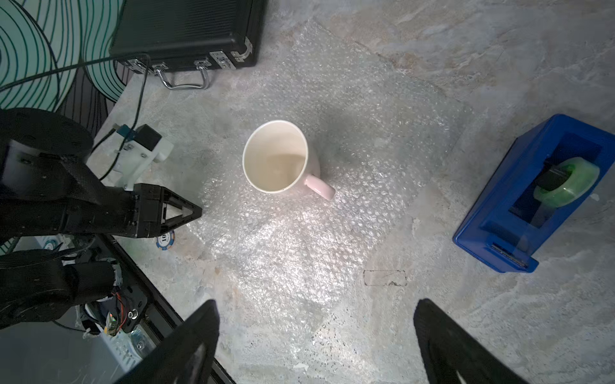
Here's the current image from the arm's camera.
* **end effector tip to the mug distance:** 23.5 centimetres
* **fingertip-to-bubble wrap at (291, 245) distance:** 24.0 centimetres
